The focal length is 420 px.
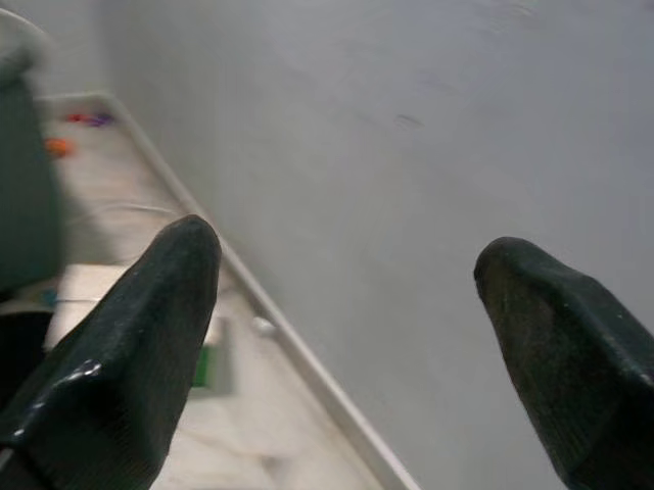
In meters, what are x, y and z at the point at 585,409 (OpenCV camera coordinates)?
(0.041, 0.026, 0.065)

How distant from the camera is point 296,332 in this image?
3.109 feet

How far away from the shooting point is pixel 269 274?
3.175ft

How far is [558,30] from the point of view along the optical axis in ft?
1.16

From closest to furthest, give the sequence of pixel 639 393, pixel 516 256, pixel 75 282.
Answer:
pixel 639 393 < pixel 516 256 < pixel 75 282

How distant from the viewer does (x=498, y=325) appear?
0.301 feet

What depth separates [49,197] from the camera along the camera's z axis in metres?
0.90

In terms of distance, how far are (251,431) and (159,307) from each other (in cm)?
88.7

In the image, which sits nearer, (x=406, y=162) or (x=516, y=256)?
(x=516, y=256)

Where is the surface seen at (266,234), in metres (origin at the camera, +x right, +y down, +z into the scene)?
(-0.132, -0.015, 0.915)

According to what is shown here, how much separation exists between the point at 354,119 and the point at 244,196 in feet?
1.38

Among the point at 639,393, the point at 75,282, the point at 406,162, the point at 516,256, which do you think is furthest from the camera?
the point at 75,282

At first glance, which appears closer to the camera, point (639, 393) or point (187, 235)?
point (639, 393)

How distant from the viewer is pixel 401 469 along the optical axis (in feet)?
2.53

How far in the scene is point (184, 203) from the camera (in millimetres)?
1279

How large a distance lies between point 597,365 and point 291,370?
3.154 ft

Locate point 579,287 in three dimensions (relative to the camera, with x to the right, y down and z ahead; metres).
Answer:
(0.044, 0.008, 0.072)

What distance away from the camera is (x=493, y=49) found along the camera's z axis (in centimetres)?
40.4

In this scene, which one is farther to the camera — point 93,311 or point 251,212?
point 251,212

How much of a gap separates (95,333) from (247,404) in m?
0.91

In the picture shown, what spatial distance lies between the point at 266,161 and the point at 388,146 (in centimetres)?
33.8

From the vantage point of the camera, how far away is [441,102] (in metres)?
0.47

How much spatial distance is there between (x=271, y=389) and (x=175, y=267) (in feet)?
3.01
